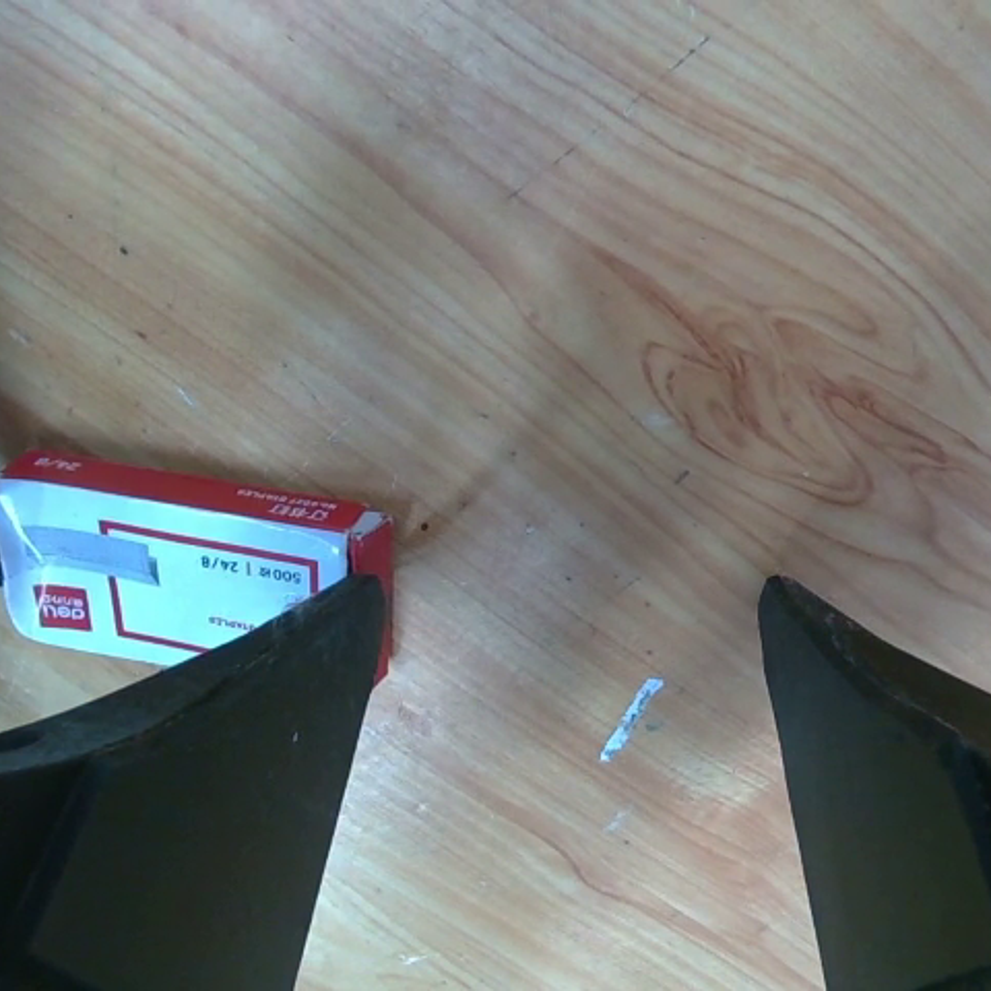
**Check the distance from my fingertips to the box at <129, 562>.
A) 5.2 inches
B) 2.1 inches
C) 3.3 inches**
C) 3.3 inches

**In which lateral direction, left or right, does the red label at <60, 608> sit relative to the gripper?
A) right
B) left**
B) left

